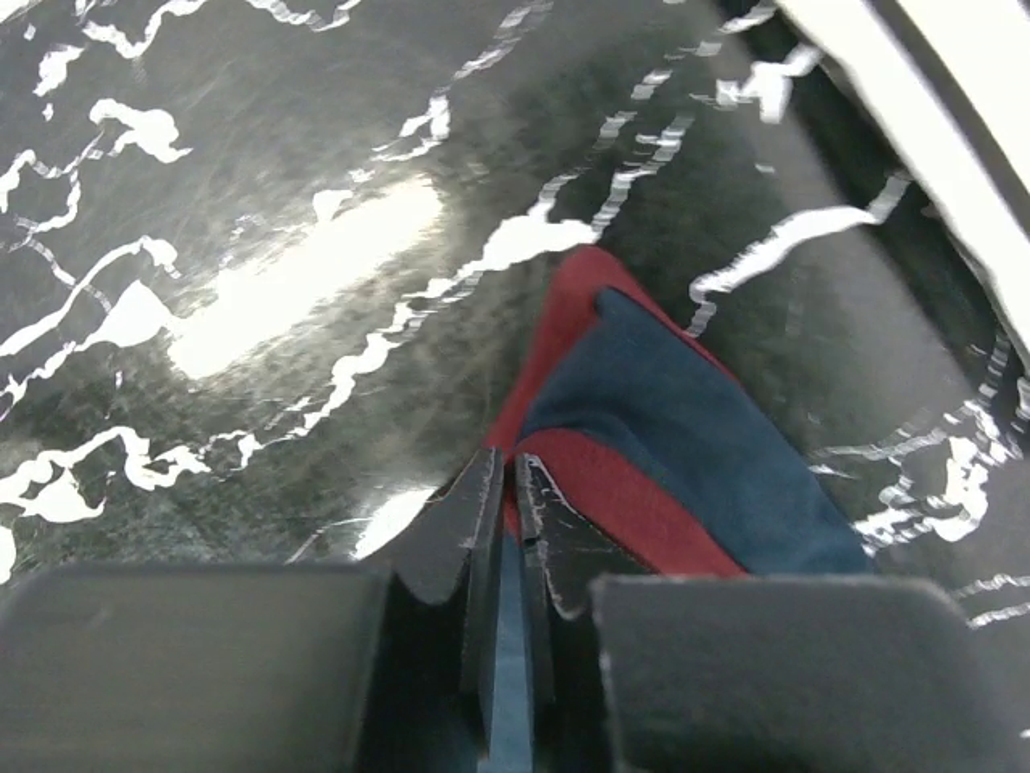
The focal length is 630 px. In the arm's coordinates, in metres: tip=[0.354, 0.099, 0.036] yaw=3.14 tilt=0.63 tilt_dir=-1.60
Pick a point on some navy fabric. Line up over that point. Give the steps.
Navy fabric: pixel (631, 387)
Where the gripper would land: (508, 443)
Offset right in the image: about 0.033 m
Offset up in the image: about 0.016 m
Image right, in the arm's axes = (cos(yaw), sin(yaw)) = (cos(3.14), sin(3.14)) = (-1.000, 0.002)
Image up, in the arm's axes = (-sin(yaw), cos(yaw)) = (-0.002, -1.000)
Move = offset right * image right + offset up * image up = 0.033 * (-1.000, 0.002) + 0.016 * (-0.002, -1.000) = (-0.033, -0.016) m
Target = tip + move = (0.354, 0.099) + (-0.033, -0.016) = (0.321, 0.083) m
Distance to move = sqrt((-0.033)^2 + (-0.016)^2) = 0.037 m
Lined up before the move (within 0.02 m)? 0.037 >= 0.02, so no
